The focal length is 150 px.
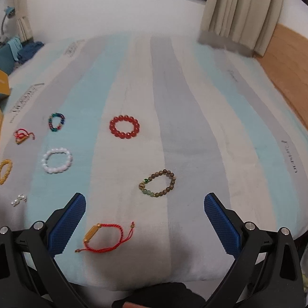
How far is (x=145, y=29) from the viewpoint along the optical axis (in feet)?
2.69

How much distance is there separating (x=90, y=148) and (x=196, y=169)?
234mm

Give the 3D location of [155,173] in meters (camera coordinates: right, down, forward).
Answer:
(0.004, 0.038, 0.285)

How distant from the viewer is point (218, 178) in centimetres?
30.0

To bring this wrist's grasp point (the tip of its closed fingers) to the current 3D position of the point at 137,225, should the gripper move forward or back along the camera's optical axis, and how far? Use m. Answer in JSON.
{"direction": "forward", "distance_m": 0.100}

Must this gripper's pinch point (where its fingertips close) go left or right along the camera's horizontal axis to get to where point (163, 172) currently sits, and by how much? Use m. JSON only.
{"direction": "right", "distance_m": 0.024}

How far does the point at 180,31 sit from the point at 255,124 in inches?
37.83

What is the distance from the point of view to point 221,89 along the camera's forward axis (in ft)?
1.81

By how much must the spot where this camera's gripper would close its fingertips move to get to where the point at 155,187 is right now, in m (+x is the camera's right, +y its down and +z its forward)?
(0.008, 0.026, 0.144)

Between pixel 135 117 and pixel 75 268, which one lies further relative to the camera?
pixel 135 117

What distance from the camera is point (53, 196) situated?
22.8 cm

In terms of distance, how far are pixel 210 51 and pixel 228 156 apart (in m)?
0.95

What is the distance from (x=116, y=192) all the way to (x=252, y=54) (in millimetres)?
1591

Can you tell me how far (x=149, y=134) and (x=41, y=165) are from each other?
0.27 meters

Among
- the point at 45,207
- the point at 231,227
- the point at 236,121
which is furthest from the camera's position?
the point at 236,121

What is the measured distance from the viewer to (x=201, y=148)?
34.1cm

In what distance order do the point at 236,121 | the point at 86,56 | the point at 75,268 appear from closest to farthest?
the point at 75,268, the point at 236,121, the point at 86,56

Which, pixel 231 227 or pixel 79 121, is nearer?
pixel 231 227

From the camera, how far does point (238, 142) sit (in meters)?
0.37

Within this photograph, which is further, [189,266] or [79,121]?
[79,121]

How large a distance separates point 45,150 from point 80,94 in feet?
0.75

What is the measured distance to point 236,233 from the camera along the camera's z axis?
63 mm

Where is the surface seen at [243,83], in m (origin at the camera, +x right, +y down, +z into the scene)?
(0.537, -0.415, 0.669)

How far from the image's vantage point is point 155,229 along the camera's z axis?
0.751 feet

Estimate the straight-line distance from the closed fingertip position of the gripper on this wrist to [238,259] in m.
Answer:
0.10

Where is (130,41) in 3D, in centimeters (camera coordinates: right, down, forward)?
(-14.7, -75.6, 75.8)

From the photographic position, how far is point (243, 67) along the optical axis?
0.80 metres
